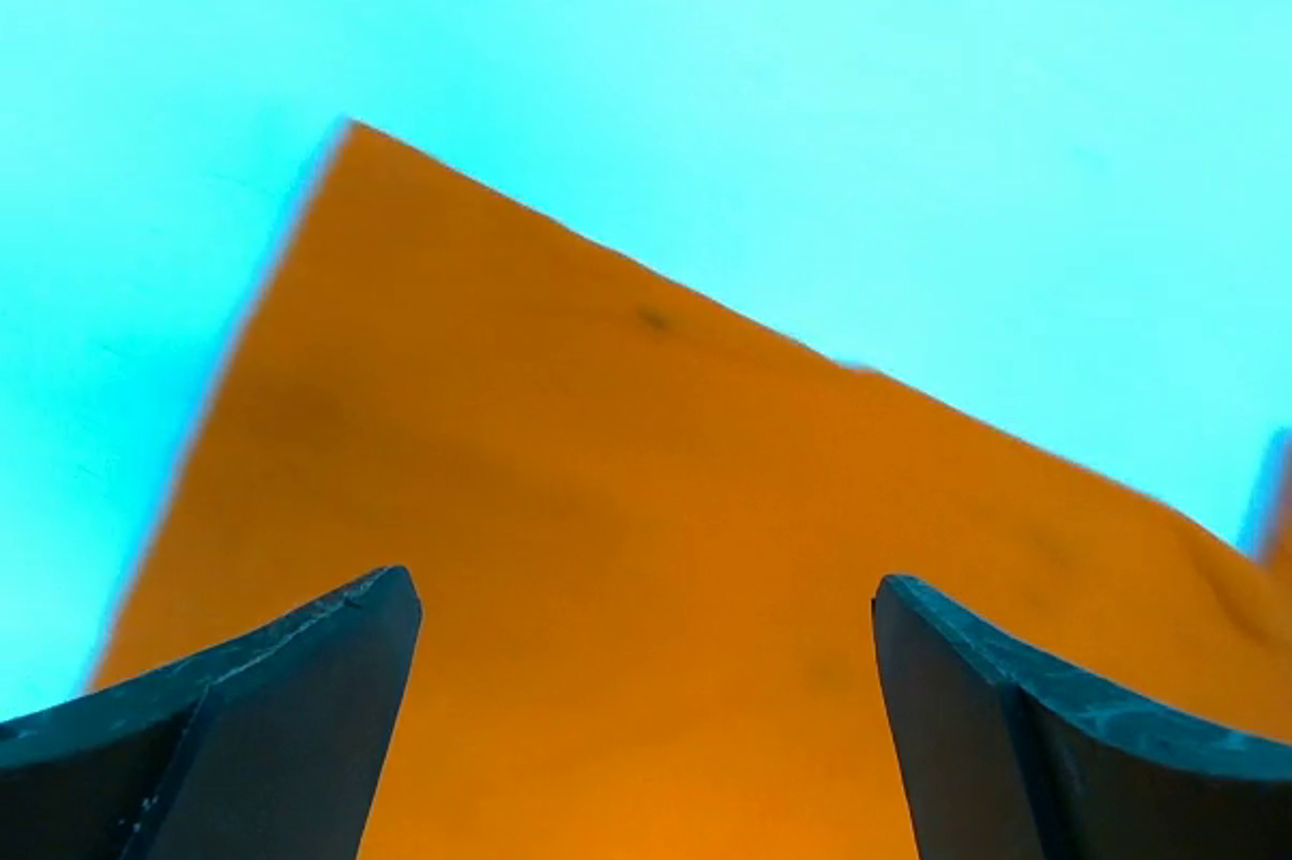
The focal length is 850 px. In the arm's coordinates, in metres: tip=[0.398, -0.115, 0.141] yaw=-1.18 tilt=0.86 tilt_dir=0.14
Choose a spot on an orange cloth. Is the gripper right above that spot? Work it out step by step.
Orange cloth: pixel (647, 505)
Going straight down, the gripper lands at: (552, 526)
Offset right in the image ≈ 0.031 m
Offset up in the image ≈ 0.005 m
Image right, in the arm's axes = (cos(yaw), sin(yaw)) = (cos(-1.18), sin(-1.18)) = (0.381, -0.925)
Image up, in the arm's axes = (-sin(yaw), cos(yaw)) = (0.925, 0.381)
Move = offset right * image right + offset up * image up = 0.031 * (0.381, -0.925) + 0.005 * (0.925, 0.381) = (0.016, -0.027) m
New position = tip + move = (0.398, -0.115) + (0.016, -0.027) = (0.414, -0.142) m
Length of the move = sqrt(0.016^2 + (-0.027)^2) = 0.031 m
Lined up (within 0.02 m)? 0.031 >= 0.02, so no
